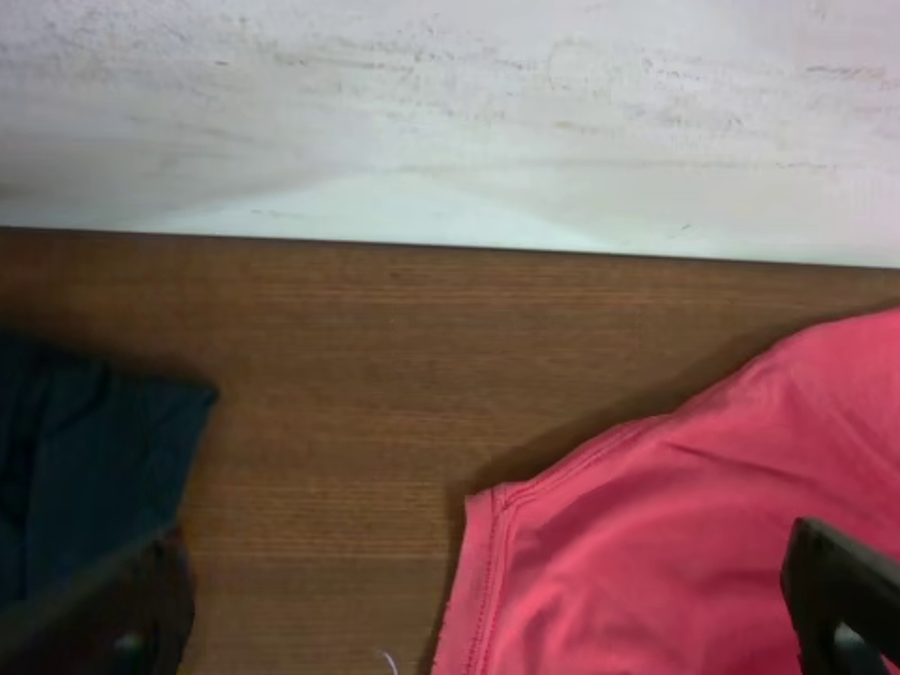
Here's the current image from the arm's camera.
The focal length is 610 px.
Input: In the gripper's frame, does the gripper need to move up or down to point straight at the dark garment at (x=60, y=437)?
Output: down
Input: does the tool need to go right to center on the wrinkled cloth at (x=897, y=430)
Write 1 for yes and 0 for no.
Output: 1
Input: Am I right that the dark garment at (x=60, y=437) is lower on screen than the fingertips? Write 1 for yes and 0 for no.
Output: 0
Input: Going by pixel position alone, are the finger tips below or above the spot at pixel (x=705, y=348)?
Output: below
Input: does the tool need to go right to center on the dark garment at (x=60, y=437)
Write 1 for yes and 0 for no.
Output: 0
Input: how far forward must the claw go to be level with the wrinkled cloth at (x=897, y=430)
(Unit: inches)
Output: 7.5
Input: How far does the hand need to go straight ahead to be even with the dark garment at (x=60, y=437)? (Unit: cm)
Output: 10.9
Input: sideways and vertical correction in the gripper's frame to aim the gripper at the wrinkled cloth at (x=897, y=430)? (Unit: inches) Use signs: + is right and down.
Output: (8.3, 4.3)
